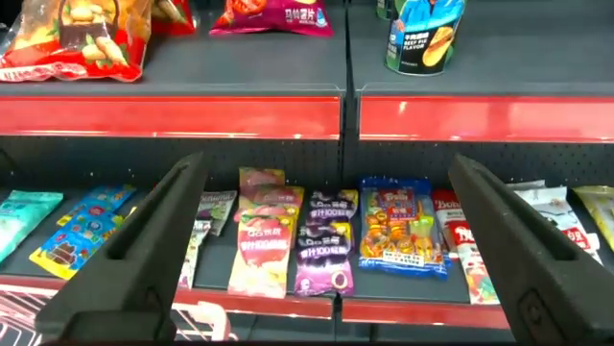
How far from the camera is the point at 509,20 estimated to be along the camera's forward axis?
0.415 meters

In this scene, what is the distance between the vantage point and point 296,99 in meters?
0.287

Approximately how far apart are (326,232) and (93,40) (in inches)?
19.58

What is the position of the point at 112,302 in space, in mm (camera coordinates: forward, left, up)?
(66, 41, -26)

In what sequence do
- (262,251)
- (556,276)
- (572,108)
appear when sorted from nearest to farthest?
(556,276) → (572,108) → (262,251)

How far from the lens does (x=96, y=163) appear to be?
30.61 inches

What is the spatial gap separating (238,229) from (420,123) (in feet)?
1.664

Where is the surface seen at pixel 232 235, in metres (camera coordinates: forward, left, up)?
(0.676, 0.162, -0.124)

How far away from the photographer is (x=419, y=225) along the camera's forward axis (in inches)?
25.07

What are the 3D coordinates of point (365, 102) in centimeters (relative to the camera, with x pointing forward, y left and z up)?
(28.3, -5.3, 6.9)

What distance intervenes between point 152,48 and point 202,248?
1.341 feet

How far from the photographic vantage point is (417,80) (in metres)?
0.295

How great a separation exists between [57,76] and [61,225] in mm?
554

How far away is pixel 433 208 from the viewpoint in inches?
26.77

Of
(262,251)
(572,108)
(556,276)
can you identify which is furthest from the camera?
(262,251)

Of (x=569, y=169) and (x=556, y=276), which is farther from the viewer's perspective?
(x=569, y=169)

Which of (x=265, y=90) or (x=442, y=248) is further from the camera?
(x=442, y=248)

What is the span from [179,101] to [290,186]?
1.534 ft

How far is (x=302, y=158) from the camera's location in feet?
2.357

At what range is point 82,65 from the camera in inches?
13.06

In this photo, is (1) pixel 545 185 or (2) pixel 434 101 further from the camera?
(1) pixel 545 185

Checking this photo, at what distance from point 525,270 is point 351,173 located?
0.653 metres

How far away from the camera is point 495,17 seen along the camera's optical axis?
16.73 inches
